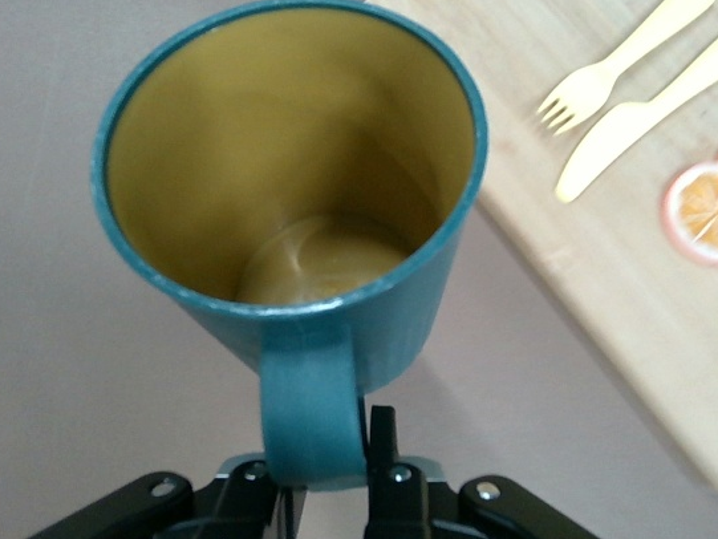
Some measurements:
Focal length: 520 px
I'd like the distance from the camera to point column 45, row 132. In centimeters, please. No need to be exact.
roughly 28 centimeters
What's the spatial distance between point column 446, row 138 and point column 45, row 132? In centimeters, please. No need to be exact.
roughly 25 centimeters
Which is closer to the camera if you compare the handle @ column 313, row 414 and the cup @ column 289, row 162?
the handle
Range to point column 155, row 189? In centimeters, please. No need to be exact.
roughly 13 centimeters
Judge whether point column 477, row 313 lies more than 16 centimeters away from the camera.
yep
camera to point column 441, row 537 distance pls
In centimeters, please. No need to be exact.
roughly 11 centimeters
